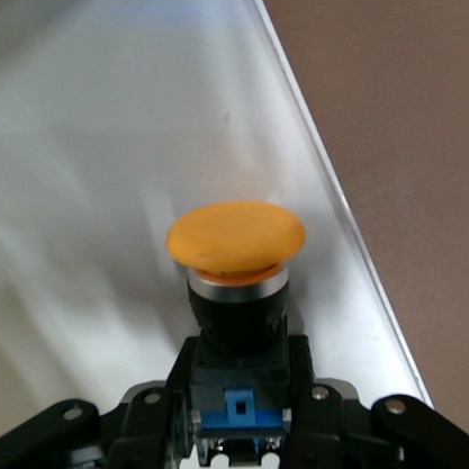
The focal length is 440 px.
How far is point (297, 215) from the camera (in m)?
0.146
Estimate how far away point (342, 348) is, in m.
0.162
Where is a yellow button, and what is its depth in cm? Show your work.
Location: (233, 238)
Edges: (167, 239), (304, 239)
Size in the image = 304 - 167 = 137 px
Real size ≈ 3.8 cm
Depth = focal length * real size / size in the image = 440 * 3.8 / 137 = 12.2 cm
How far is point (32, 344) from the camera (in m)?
0.163
